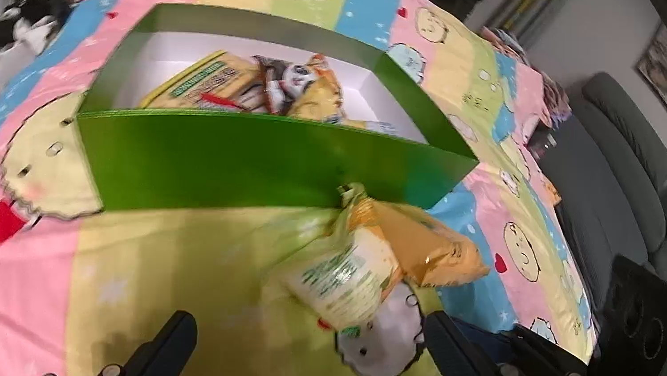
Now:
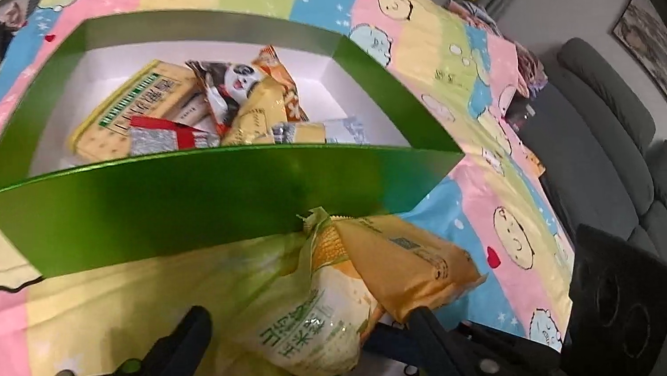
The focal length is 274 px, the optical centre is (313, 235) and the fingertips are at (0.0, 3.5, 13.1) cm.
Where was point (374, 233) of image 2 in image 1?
[400, 213]
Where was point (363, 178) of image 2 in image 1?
[392, 167]
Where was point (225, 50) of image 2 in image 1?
[280, 51]
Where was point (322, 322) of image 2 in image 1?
[355, 269]
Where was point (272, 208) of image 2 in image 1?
[316, 183]
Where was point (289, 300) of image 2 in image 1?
[327, 252]
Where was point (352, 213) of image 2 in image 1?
[382, 198]
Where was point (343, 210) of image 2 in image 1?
[374, 193]
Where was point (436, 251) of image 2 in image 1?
[452, 235]
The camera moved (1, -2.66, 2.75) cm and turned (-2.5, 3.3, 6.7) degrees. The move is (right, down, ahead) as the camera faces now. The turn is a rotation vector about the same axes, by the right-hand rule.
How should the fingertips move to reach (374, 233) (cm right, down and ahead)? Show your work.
Same point in image 1: (400, 213)
Lens distortion: small
Without the rotation = (400, 213) rotated by (2.5, -3.3, -6.7) degrees = (380, 192)
Disparity in y = 192 - 233 = -41 px
Pixels from centre = 192 - 235 = -43 px
Depth = (focal length × move down - pixels from centre × move ahead) / disparity = (274 × (-2.66) - (-43) × 2.75) / (-41) = (-728.84 - (-118.25)) / (-41) = -610.59 / (-41) = 14.9 cm
Right of the camera = (x - centre x) × depth / focal length = (374 - 313) × 14.9 / 274 = 3.3 cm
Down from the camera = (y - centre y) × depth / focal length = (233 - 235) × 14.9 / 274 = -0.1 cm
From the fingertips = (right, down, depth) - fingertips = (3.3, -0.1, 14.9) - (0.0, 3.5, 13.1) = (3.3, -3.6, 1.8) cm
Between the fingers? no
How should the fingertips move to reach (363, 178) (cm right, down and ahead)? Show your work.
Same point in image 1: (392, 167)
Lens distortion: too large to triangulate
Estimated depth ≈ 14.0 cm
Right of the camera = (x - centre x) × depth / focal length = (363 - 313) × 14.0 / 274 = 2.6 cm
Down from the camera = (y - centre y) × depth / focal length = (178 - 235) × 14.0 / 274 = -2.9 cm
From the fingertips = (right, down, depth) - fingertips = (2.6, -2.9, 14.0) - (0.0, 3.5, 13.1) = (2.6, -6.4, 0.9) cm
Between the fingers? no
